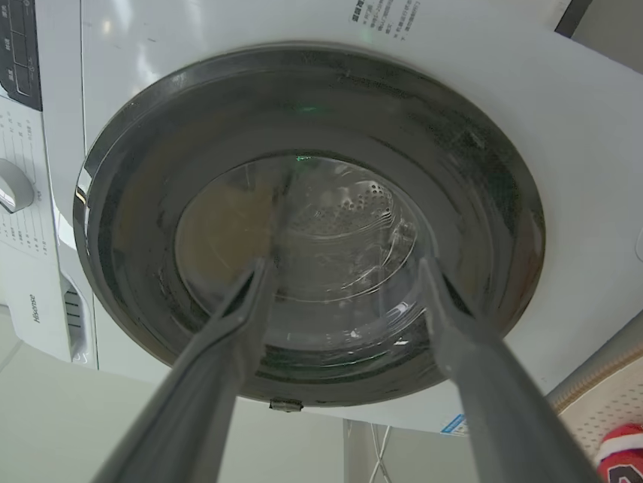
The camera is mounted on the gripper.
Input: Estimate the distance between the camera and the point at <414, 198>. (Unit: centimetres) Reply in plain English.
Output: I'd say 36.3 centimetres.
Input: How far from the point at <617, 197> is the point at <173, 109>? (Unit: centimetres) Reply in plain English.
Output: It's about 45.2 centimetres.
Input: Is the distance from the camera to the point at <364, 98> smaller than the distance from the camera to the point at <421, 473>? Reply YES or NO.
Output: YES
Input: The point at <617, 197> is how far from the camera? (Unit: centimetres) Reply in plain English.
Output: That's 38.6 centimetres.
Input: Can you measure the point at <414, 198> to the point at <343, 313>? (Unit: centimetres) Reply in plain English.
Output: Best guess: 23.0 centimetres.
